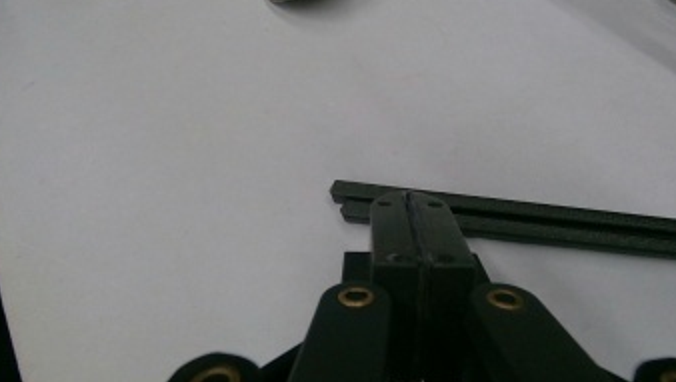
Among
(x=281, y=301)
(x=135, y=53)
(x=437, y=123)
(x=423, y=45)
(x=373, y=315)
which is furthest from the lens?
(x=135, y=53)

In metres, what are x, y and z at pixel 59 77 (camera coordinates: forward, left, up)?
(0.201, 0.124, 0.051)

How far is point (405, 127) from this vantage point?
158mm

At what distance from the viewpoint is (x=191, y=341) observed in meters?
0.130

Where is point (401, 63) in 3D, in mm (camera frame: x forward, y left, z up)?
(175, -26, 52)

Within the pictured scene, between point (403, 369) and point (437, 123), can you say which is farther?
point (437, 123)

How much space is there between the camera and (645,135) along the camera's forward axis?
0.465 feet

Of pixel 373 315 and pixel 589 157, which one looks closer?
pixel 373 315

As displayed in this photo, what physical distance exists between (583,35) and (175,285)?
0.178m

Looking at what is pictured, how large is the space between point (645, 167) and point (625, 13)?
76mm

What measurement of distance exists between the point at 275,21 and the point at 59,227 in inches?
4.76

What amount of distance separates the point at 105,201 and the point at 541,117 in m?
0.160

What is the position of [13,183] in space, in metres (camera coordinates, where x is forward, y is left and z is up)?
(0.173, 0.124, 0.003)

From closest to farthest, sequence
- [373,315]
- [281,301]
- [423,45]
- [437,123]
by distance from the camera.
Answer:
[373,315] < [281,301] < [437,123] < [423,45]

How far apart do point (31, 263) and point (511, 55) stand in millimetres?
190

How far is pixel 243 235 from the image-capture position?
146 mm

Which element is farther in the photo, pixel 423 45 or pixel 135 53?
pixel 135 53

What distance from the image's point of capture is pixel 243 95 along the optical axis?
179mm

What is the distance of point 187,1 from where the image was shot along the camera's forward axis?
0.708 ft

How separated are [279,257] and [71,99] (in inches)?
4.90

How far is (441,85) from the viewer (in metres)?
0.166

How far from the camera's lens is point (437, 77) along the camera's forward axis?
0.168 meters

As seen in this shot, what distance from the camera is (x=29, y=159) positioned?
7.00 inches
